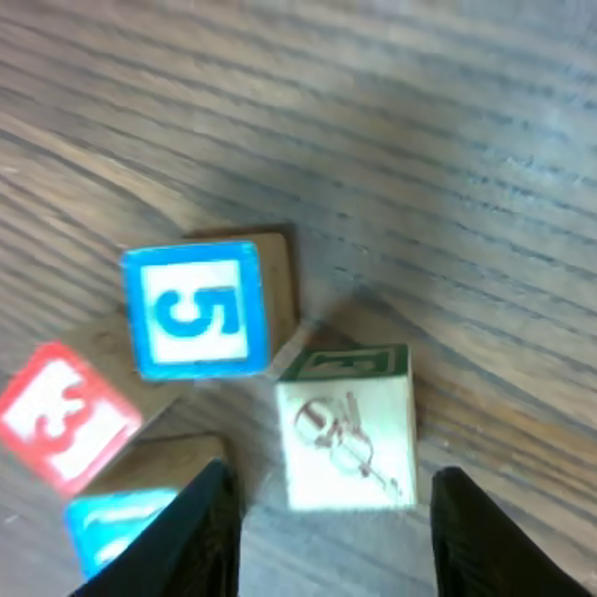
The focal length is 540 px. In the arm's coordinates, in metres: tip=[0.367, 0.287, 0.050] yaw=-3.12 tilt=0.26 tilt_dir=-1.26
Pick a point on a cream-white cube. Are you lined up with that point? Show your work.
Cream-white cube: pixel (344, 388)
Going straight down, the gripper lands at: (356, 433)
Error right in the picture ~ -0.003 m
Error up in the picture ~ 0.010 m
Picture right, in the arm's axes = (cos(yaw), sin(yaw)) = (cos(-3.12), sin(-3.12)) = (-1.000, -0.022)
Picture up, in the arm's axes = (-sin(yaw), cos(yaw)) = (0.022, -1.000)
Move = error right * picture right + error up * picture up = -0.003 * (-1.000, -0.022) + 0.010 * (0.022, -1.000) = (0.003, -0.010) m
Goal = tip + move = (0.367, 0.287) + (0.003, -0.010) = (0.370, 0.277) m
Distance to move = sqrt(0.003**2 + (-0.010)**2) = 0.010 m
Lined up (within 0.02 m)? 0.010 < 0.02, so yes
